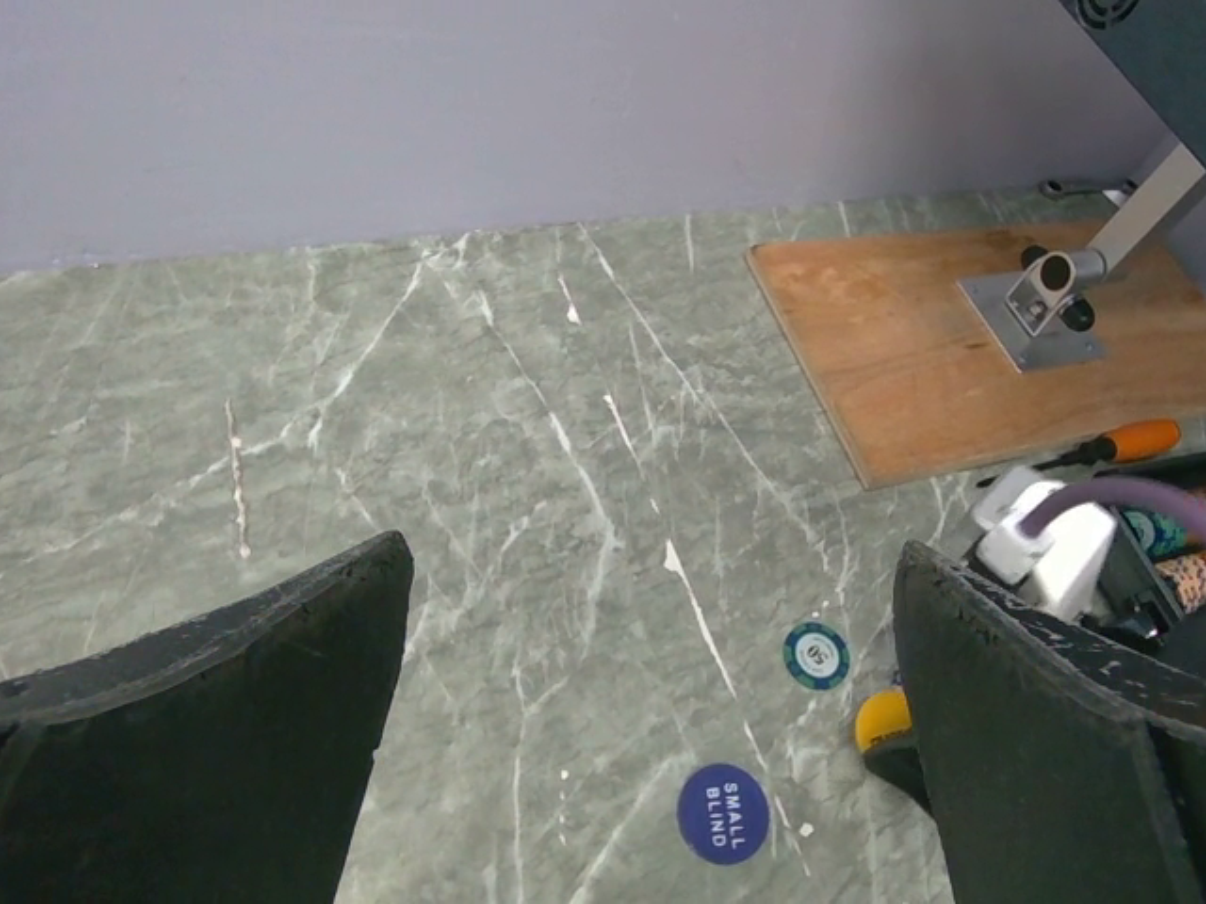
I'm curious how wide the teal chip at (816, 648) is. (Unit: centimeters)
approximately 4.0 centimetres
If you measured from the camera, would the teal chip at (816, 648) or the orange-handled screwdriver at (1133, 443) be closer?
the teal chip
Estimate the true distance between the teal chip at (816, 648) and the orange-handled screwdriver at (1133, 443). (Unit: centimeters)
approximately 31.8 centimetres
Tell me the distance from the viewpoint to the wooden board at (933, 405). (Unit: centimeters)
approximately 59.3 centimetres
